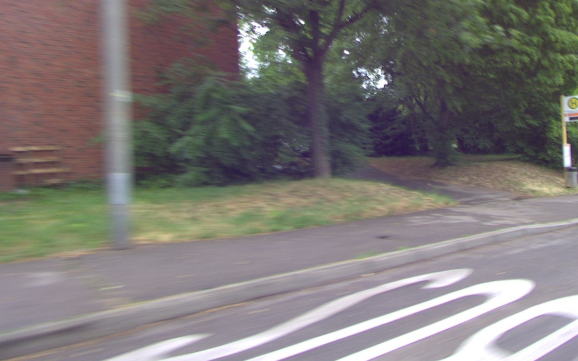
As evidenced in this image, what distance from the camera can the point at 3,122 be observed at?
40.6 ft

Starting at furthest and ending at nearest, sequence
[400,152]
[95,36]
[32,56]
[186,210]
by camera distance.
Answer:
[400,152]
[95,36]
[32,56]
[186,210]

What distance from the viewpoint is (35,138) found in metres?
12.8

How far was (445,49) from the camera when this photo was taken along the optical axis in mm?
15298

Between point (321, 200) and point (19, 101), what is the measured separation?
8303mm

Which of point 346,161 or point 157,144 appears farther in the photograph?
point 346,161

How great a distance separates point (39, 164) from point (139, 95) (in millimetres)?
3156

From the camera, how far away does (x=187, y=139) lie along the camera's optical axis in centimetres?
1312

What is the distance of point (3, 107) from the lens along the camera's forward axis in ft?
40.6

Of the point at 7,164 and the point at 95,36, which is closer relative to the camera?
the point at 7,164

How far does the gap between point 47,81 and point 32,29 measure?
1.36 m

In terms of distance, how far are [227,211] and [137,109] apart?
5732mm

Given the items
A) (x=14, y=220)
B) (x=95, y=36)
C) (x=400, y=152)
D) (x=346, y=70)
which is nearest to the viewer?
(x=14, y=220)

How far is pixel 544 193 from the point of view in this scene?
14668 mm

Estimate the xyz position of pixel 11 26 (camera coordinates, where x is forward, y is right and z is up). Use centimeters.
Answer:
(1239, -709, 383)

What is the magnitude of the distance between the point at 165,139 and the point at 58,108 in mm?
2968

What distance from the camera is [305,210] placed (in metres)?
9.80

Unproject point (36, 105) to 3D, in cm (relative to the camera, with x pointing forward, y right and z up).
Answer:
(1273, -659, 192)

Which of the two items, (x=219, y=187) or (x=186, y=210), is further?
(x=219, y=187)

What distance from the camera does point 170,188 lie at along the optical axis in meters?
11.7

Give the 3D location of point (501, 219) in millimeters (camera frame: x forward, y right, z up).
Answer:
(9099, 4302, -763)

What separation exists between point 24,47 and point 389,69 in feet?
43.6

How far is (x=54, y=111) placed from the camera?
42.7 ft
